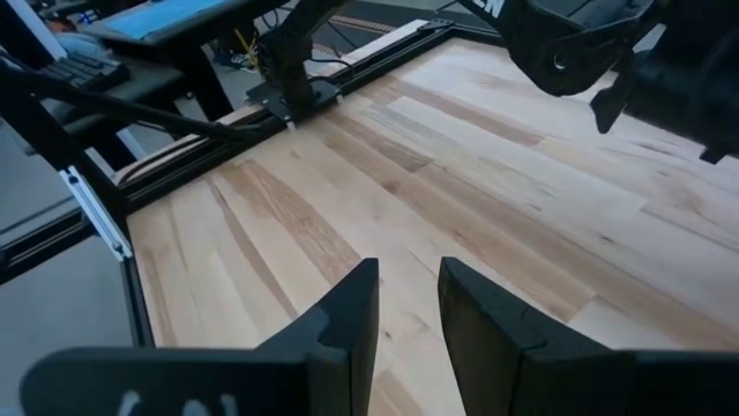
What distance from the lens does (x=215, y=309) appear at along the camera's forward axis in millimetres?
426

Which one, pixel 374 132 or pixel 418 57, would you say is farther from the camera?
pixel 418 57

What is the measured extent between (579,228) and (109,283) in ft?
1.92

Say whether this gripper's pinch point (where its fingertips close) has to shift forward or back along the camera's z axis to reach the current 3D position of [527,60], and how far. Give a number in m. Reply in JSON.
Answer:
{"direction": "forward", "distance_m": 0.177}

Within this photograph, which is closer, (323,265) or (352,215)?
(323,265)

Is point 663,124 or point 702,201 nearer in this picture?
point 663,124

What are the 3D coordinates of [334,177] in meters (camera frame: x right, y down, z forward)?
(-0.060, -0.047, 0.555)

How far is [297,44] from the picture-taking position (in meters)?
0.59

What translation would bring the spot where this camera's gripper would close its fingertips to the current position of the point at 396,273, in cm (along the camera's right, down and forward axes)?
(1.3, 5.0, 29.4)

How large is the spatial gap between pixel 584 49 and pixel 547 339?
255 mm

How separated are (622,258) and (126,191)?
721 mm

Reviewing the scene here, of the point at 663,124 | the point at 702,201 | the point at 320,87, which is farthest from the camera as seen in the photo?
the point at 320,87

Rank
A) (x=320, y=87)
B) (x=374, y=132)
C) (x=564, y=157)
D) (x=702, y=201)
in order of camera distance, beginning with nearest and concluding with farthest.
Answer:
(x=702, y=201) < (x=564, y=157) < (x=374, y=132) < (x=320, y=87)

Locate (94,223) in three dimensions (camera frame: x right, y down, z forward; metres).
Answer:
(-0.400, 0.020, 0.531)

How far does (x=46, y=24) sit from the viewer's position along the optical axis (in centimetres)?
150.4

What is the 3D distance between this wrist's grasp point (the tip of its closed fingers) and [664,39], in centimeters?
23.7

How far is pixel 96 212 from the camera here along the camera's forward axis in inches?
21.08

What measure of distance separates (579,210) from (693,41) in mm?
216

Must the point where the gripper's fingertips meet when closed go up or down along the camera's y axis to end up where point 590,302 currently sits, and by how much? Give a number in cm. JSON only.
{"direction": "down", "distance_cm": 6.4}

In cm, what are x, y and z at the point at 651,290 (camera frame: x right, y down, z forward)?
(24.1, 7.1, 32.5)

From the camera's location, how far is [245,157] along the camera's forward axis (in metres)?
0.66

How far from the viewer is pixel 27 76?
0.47 meters

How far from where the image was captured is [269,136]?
69.3cm

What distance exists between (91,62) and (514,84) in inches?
43.21

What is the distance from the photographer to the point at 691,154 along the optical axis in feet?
1.40

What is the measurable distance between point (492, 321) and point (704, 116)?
0.25m

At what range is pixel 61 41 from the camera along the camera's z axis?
4.980 feet
